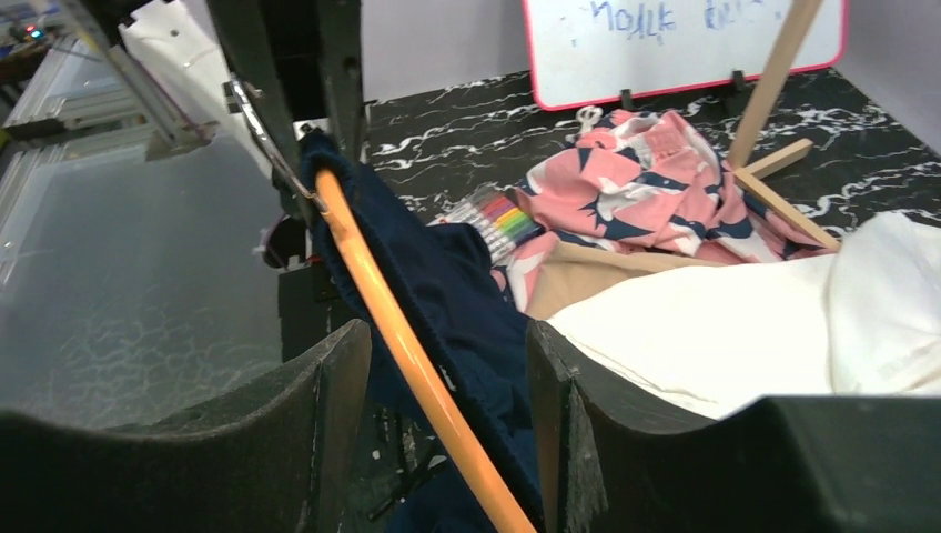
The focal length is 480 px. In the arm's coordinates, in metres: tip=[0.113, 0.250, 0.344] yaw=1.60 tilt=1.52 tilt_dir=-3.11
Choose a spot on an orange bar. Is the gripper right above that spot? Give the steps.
Orange bar: pixel (458, 439)
Where the gripper would land: (468, 405)
Error right in the image: about -0.002 m
Error up in the image: about -0.020 m
Image right, in the arm's axes = (cos(yaw), sin(yaw)) = (cos(1.60), sin(1.60)) = (-0.029, 1.000)
Image up, in the arm's axes = (-sin(yaw), cos(yaw)) = (-1.000, -0.029)
Move = error right * image right + error up * image up = -0.002 * (-0.029, 1.000) + (-0.020) * (-1.000, -0.029) = (0.020, -0.001) m
New position = tip + move = (0.113, 0.250) + (0.020, -0.001) = (0.133, 0.249) m
Distance to move = sqrt(0.020^2 + (-0.001)^2) = 0.02002 m
Lined up (within 0.02 m)? 0.02002 >= 0.02, so no
